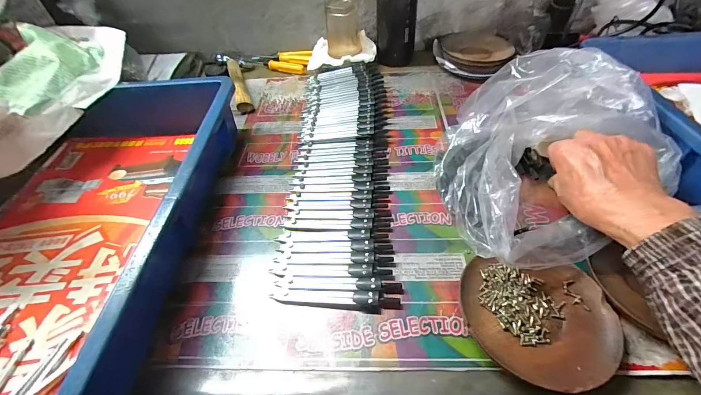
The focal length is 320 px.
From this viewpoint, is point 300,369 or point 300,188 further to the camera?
point 300,188

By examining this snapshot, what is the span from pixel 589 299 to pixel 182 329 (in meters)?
0.342

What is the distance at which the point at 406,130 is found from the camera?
43.9cm

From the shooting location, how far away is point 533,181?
1.181 ft

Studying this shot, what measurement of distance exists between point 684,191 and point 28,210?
0.695m

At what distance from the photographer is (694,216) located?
0.217 metres

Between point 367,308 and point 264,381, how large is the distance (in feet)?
0.319

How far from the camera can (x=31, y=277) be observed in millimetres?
307

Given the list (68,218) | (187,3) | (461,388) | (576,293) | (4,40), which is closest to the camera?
(461,388)

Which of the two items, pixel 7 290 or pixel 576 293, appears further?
pixel 7 290

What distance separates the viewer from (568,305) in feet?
0.859

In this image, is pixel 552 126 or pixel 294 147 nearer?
pixel 552 126

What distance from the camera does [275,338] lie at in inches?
10.43

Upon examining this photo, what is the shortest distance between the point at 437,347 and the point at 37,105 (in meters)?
0.482

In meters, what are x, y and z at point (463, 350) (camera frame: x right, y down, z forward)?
(0.089, 0.120, 0.249)

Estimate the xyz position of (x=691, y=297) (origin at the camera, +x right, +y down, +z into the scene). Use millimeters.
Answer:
(207, 61, 192)

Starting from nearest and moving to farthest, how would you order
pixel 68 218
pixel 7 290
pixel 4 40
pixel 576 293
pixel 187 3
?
pixel 576 293, pixel 7 290, pixel 68 218, pixel 4 40, pixel 187 3

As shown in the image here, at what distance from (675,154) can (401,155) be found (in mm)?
255

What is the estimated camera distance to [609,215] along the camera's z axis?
24.6 cm

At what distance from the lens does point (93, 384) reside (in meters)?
0.192

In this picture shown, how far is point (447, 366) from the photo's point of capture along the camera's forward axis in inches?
9.61

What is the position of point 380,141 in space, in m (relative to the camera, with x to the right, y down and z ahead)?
(0.040, -0.074, 0.420)

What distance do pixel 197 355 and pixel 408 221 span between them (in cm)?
22.9
